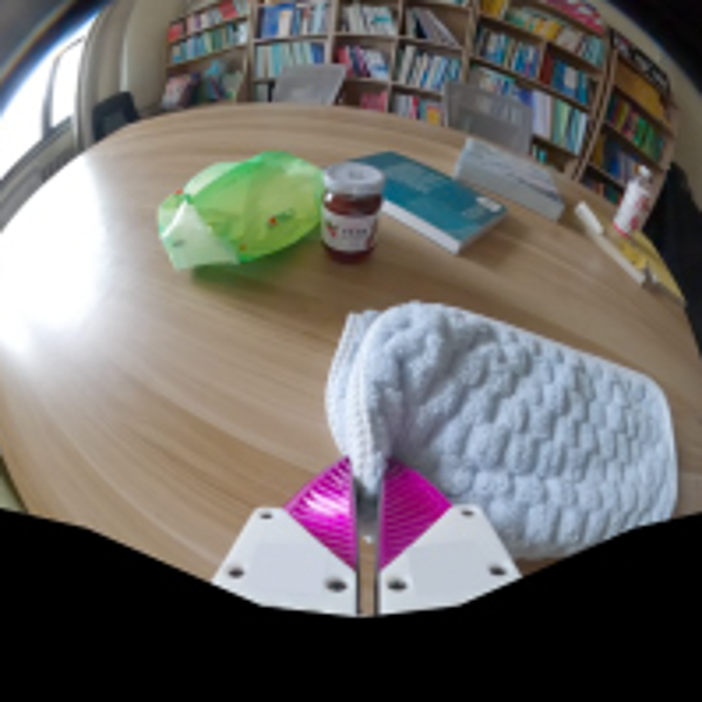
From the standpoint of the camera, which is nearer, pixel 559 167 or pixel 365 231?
pixel 365 231

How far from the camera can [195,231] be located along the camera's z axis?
9.52 inches

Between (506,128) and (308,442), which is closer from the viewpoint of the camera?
(308,442)

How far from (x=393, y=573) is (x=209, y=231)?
277mm

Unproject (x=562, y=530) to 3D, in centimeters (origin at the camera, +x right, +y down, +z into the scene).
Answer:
(13.2, 11.7, 13.3)

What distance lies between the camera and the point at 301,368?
0.781 feet

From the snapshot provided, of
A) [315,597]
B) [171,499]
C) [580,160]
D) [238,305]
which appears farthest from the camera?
[580,160]

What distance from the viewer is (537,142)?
126.4cm

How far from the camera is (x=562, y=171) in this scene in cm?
131.7

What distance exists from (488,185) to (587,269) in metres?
0.231

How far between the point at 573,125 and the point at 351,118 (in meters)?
1.419

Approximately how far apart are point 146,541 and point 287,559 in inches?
6.39

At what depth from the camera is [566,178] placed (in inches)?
26.22

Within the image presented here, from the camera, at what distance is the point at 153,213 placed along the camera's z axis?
36.7cm

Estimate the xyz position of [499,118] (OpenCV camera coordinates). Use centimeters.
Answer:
(64.2, -101.2, 93.2)

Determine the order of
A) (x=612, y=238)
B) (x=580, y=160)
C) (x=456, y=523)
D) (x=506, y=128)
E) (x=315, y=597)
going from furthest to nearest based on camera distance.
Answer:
(x=580, y=160)
(x=506, y=128)
(x=612, y=238)
(x=456, y=523)
(x=315, y=597)

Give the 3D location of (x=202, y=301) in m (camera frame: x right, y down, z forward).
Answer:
(-0.143, -0.046, 0.270)

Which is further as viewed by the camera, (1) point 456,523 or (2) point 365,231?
(2) point 365,231

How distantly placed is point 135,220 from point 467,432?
1.669 feet

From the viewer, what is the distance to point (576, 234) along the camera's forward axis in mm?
434

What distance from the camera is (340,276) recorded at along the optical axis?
0.299 meters

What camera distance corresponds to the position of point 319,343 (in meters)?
0.252

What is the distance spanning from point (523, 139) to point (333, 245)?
4.514 feet
